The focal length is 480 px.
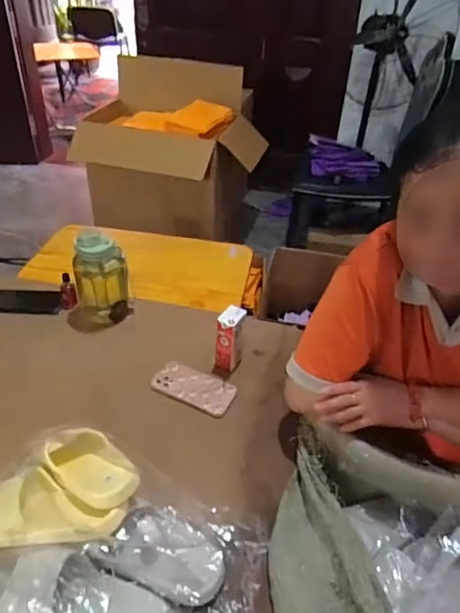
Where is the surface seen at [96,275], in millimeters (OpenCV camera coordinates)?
(-269, -62, 977)

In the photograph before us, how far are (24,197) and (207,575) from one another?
232.2cm

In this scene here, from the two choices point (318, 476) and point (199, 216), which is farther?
point (199, 216)

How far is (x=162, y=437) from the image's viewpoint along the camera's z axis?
1.136 metres

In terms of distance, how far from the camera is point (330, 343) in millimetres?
762

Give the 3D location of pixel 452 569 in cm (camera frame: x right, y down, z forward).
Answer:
(28.6, 33.9, 62.3)

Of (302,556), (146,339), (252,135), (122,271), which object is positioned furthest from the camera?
(252,135)

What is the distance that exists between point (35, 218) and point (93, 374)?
1.613 m

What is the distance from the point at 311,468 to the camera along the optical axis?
77.8 cm

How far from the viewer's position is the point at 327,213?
2.191 m

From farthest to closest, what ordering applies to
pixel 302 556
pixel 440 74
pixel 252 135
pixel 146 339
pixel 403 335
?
pixel 252 135 → pixel 440 74 → pixel 146 339 → pixel 403 335 → pixel 302 556

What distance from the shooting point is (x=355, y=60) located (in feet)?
6.874

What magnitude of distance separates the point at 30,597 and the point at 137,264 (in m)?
0.741

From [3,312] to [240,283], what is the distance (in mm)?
550

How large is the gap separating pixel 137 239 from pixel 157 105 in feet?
4.153

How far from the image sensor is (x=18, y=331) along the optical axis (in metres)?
1.066

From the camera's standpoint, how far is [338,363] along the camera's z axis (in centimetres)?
76.0

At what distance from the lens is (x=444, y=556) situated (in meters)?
0.637

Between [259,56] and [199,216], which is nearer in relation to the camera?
[199,216]

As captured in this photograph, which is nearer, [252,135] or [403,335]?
[403,335]

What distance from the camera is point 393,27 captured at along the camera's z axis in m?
1.892

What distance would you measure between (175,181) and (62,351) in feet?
3.551

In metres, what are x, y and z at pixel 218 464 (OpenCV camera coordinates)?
(-0.027, 0.356, 1.094)
